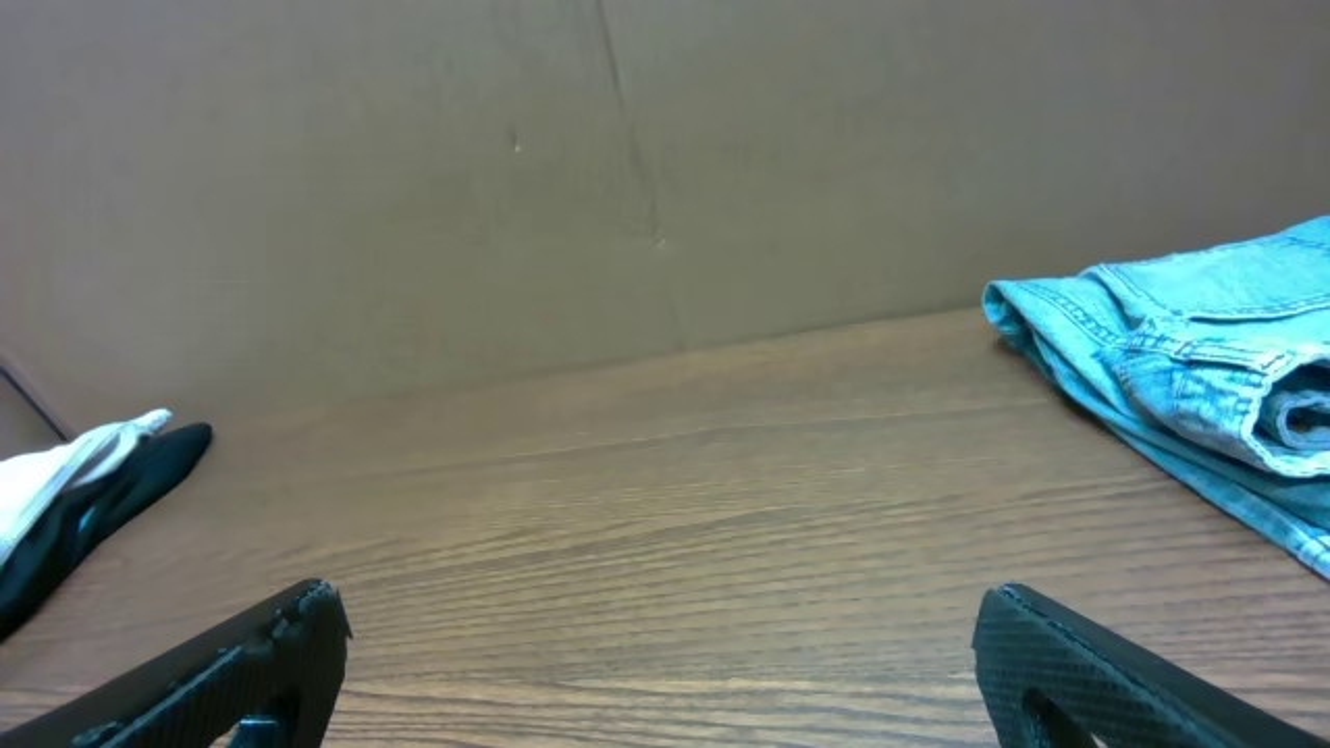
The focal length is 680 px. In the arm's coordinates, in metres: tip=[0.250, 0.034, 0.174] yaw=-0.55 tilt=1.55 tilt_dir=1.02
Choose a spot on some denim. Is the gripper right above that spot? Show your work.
Denim: at (1179, 339)
Where the gripper would land: below the image
Offset right in the image ≈ 0.243 m
Offset up in the image ≈ 0.241 m
Image right, in the arm's axes = (cos(yaw), sin(yaw)) = (cos(-0.55), sin(-0.55)) = (0.853, -0.523)
Image up, in the arm's axes = (-sin(yaw), cos(yaw)) = (0.523, 0.853)
Move = offset right × image right + offset up × image up = 0.243 × (0.853, -0.523) + 0.241 × (0.523, 0.853) = (0.333, 0.078) m
Goal = tip + move = (0.250, 0.034) + (0.333, 0.078) = (0.583, 0.112) m
Length of the move = √(0.333² + 0.078²) = 0.342 m
Lined up (within 0.02 m)? 0.342 ≥ 0.02, so no
